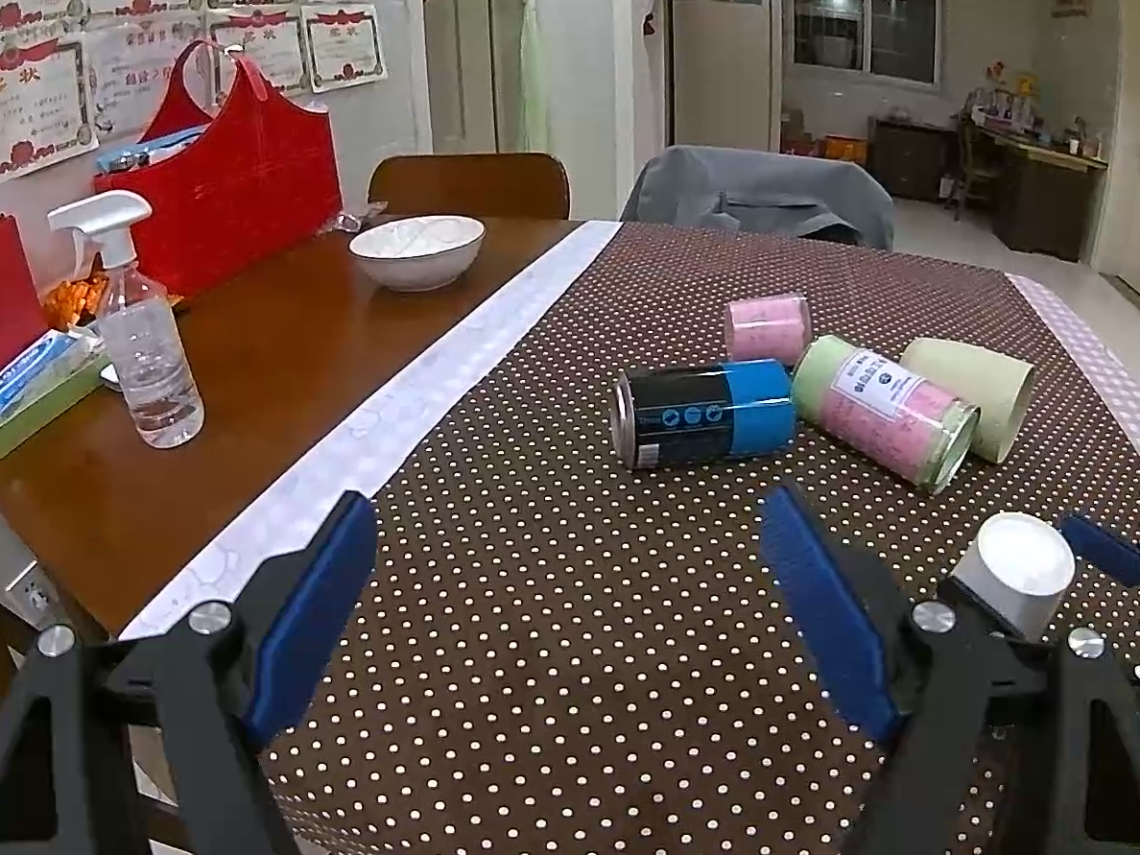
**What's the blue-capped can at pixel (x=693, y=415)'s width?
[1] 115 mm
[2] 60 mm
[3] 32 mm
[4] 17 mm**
2

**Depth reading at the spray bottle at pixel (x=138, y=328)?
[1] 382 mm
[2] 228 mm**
1

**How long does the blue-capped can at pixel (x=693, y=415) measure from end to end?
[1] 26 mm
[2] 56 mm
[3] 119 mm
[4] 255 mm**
3

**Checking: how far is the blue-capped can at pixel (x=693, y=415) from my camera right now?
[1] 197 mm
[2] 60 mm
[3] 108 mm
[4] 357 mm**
4

